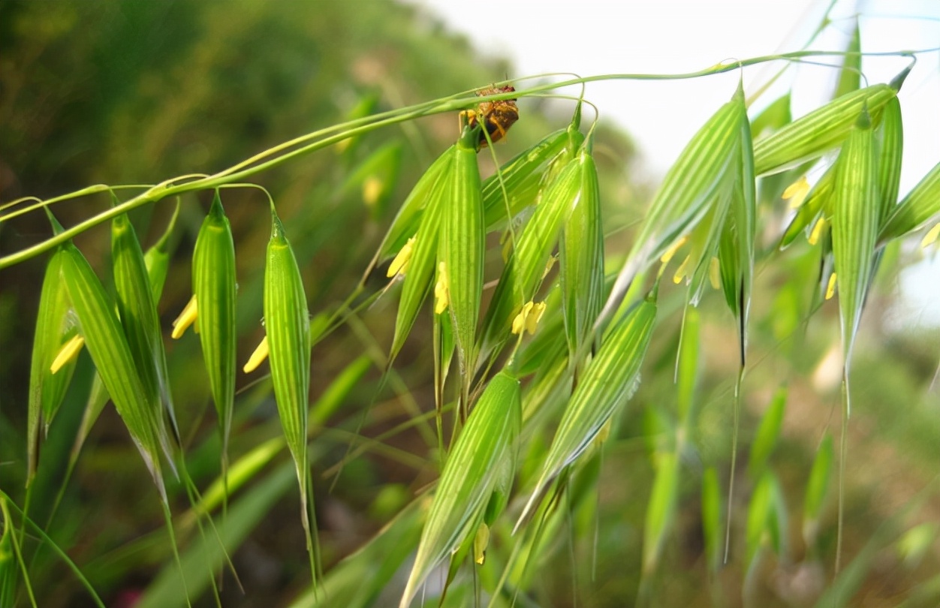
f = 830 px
Query: how long the striped green husk seen at [287, 342] is, in mm? Return JSON.
Result: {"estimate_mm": 24}
Query: From this vantage point, how far off is the striped green husk seen at [287, 342], in mm? Return JSON.
Result: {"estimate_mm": 68}
